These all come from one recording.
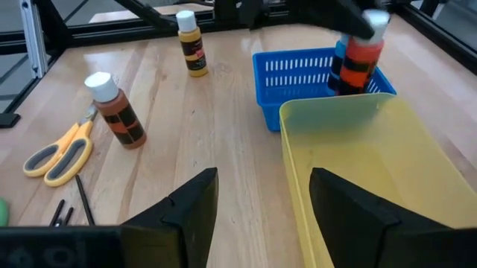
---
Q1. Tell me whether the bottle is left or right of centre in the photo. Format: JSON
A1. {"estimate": "left"}

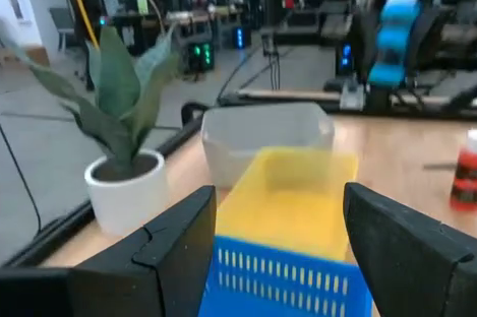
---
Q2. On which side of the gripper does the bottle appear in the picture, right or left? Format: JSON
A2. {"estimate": "right"}

